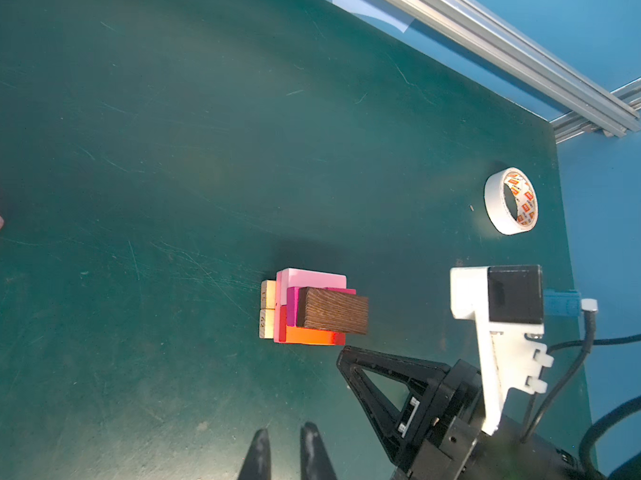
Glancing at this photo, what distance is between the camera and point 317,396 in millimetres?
309

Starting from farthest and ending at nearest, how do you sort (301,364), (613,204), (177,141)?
(613,204), (301,364), (177,141)

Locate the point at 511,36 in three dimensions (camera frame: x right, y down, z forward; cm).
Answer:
(24.6, -24.9, 46.2)

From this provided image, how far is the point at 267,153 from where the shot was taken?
0.33m

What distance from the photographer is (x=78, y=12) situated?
0.26 m

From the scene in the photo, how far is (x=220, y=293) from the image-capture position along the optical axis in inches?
10.87

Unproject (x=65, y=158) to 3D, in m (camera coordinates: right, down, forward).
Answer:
(-0.201, -0.060, 0.230)

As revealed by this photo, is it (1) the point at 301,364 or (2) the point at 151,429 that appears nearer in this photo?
(2) the point at 151,429

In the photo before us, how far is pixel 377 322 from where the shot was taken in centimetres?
36.5

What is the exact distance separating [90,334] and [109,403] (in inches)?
1.99

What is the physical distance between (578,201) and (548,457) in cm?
57.8

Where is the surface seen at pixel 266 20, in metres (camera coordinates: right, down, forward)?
(-0.063, -0.228, 0.359)

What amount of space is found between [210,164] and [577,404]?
2.160 feet

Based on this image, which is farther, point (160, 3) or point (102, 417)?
point (160, 3)

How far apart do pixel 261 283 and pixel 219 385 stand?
0.297 ft

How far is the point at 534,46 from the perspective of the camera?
0.49 m

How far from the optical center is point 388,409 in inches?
9.54

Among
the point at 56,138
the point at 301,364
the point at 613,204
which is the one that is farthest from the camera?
the point at 613,204

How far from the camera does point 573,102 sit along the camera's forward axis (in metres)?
0.55

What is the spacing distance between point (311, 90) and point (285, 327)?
0.842ft

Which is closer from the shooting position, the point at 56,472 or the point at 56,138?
the point at 56,472

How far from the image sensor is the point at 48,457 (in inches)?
7.56

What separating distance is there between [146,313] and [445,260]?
36.6 cm
